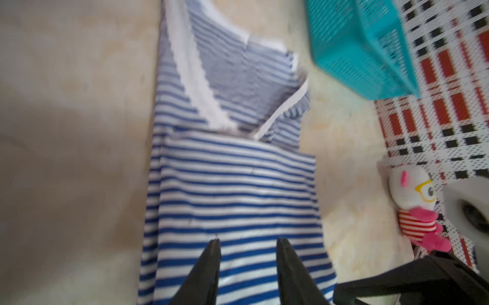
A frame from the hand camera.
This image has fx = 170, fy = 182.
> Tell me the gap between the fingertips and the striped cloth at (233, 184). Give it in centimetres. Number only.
7.9
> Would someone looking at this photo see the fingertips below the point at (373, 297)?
no
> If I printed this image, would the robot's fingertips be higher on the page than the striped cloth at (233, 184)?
no
